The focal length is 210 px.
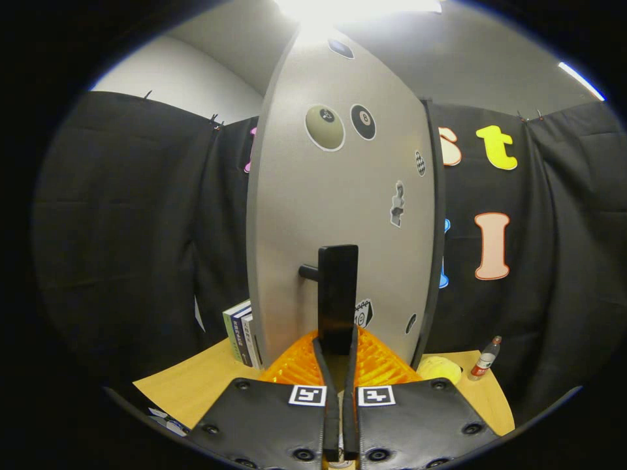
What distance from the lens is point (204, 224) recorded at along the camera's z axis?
0.936 meters

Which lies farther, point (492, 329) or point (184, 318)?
point (184, 318)

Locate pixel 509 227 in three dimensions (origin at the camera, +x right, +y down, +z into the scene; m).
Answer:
(0.350, -0.021, 0.268)

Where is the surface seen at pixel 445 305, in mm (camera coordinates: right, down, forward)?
(238, 148, 319)

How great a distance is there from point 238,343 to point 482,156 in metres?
0.559

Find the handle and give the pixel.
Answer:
(337, 297)

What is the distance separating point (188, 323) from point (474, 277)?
3.566ft

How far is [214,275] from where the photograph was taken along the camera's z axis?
2.919 feet

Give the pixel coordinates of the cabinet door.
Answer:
[339, 216]

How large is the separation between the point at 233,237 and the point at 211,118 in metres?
0.933

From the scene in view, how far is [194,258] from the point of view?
937mm

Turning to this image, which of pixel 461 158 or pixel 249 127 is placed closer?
pixel 461 158

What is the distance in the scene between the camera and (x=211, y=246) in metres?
0.905

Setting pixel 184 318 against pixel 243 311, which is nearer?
pixel 243 311

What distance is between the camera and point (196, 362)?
0.243 m

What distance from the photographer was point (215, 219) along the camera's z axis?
91.1cm

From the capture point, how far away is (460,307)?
30.8cm

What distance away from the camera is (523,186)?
24.8 centimetres

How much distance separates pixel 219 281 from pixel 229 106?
139.2 centimetres
